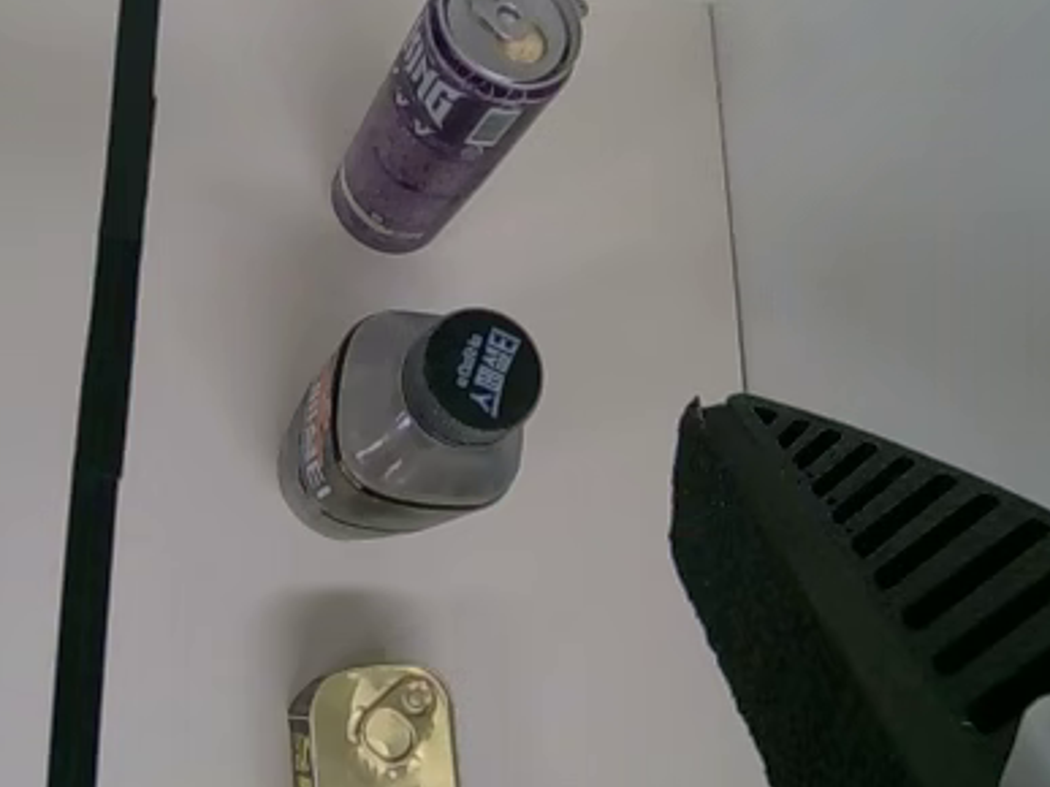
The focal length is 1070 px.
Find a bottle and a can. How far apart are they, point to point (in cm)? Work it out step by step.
Bottle: at (405, 430), depth ≈ 33.6 cm
Can: at (489, 50), depth ≈ 36.9 cm
Offset across the image ≈ 13.3 cm
Depth offset = 36.9 − 33.6 = 3.3 cm
Straight-line distance = √(offset across the image² + depth offset²) = √(13.3² + 3.3²) = 13.7 cm
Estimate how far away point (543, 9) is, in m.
0.381
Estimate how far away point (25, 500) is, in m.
0.426
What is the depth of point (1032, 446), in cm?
38.1
